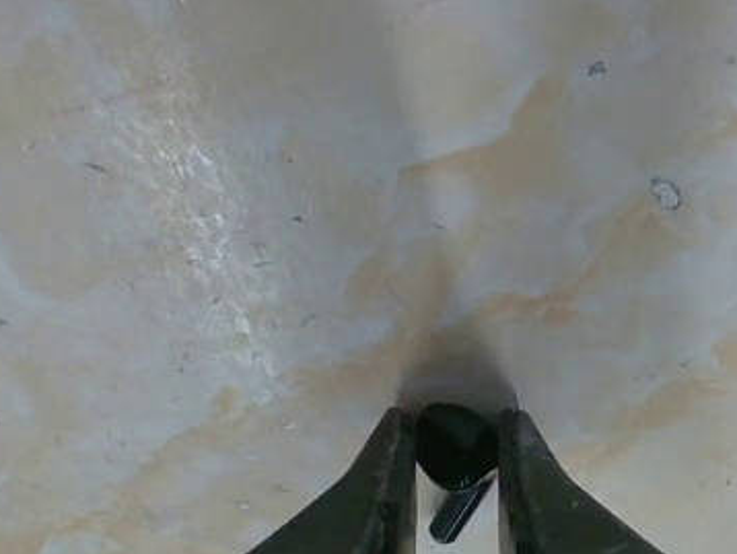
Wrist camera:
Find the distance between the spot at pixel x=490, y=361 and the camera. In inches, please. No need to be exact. 6
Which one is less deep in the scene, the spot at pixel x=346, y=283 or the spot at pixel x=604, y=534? spot at pixel x=604, y=534
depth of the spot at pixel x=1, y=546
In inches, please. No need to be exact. 7
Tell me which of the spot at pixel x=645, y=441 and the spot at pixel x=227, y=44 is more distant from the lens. spot at pixel x=645, y=441
